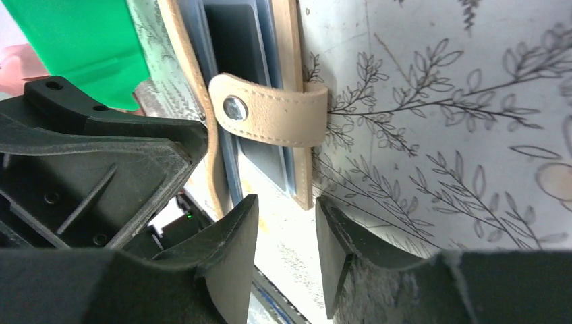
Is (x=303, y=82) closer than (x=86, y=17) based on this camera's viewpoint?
Yes

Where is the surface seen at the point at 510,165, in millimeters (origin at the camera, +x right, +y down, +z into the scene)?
(54, 0, 70)

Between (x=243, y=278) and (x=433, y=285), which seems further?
(x=243, y=278)

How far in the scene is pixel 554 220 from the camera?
0.224ft

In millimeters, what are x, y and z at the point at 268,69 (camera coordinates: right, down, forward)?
(-8, -38, 115)

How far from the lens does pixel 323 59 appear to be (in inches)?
3.99

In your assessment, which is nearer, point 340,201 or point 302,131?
point 302,131

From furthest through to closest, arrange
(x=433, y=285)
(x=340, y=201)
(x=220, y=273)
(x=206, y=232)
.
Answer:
(x=340, y=201) > (x=206, y=232) > (x=220, y=273) > (x=433, y=285)

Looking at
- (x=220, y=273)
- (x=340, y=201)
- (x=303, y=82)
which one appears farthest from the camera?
(x=340, y=201)

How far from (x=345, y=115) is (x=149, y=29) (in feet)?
0.691

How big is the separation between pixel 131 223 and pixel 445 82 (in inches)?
5.40

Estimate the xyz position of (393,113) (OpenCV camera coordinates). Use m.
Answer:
(0.032, -0.016, 0.090)

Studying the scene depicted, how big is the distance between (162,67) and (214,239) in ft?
0.741

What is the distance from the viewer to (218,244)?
0.083 metres

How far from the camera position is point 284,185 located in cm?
15.7

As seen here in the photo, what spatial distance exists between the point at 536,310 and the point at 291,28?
97 millimetres

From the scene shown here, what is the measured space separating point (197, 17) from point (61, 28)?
0.601ft

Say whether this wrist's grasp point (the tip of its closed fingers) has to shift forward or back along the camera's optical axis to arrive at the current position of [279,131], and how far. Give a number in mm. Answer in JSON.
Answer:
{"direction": "back", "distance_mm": 38}

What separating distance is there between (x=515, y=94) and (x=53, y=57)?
305 millimetres

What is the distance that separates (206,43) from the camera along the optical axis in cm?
12.5

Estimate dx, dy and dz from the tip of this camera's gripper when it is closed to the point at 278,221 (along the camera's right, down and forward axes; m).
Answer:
(-0.007, 0.023, 0.070)

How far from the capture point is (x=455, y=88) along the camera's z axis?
0.071 metres

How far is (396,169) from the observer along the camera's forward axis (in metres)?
0.100

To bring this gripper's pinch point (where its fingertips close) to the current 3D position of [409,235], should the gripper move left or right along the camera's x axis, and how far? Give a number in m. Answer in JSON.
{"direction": "right", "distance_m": 0.047}

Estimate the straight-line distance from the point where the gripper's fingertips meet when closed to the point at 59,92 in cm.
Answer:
14.4

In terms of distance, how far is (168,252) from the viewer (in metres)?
0.076

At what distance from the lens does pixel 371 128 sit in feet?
0.327
